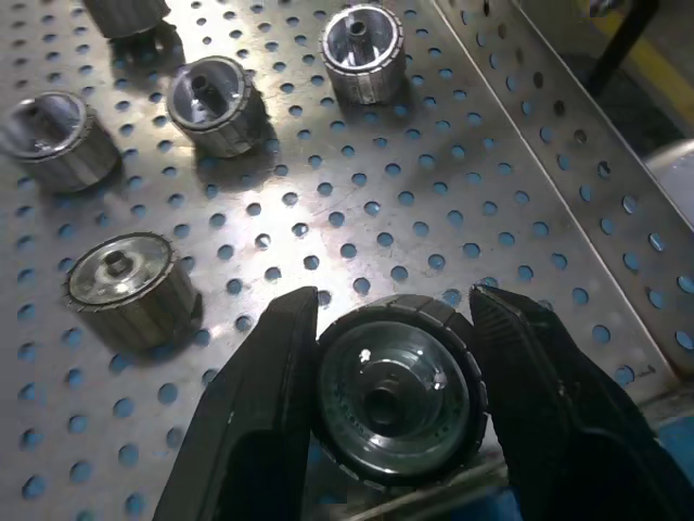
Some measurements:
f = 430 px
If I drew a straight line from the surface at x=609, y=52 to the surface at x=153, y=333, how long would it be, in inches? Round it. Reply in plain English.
The vector from the surface at x=609, y=52 to the surface at x=153, y=333 has a length of 42 inches.
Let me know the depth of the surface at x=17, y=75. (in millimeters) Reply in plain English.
Along the camera's viewing axis, the surface at x=17, y=75 is 207 millimeters out.
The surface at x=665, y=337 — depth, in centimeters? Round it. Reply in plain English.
The range from the camera to the surface at x=665, y=337 is 14 centimeters.
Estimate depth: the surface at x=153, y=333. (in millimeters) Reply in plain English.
The distance from the camera to the surface at x=153, y=333 is 132 millimeters.
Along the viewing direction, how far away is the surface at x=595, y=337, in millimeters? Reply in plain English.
From the viewpoint of this photo, the surface at x=595, y=337 is 147 millimeters away.
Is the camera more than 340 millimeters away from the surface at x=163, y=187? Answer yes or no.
no
